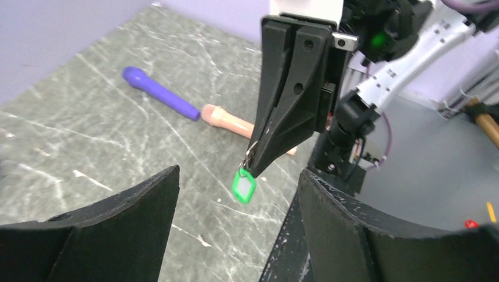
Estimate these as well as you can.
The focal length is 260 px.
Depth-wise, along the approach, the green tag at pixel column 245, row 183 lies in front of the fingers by 3.3 centimetres.
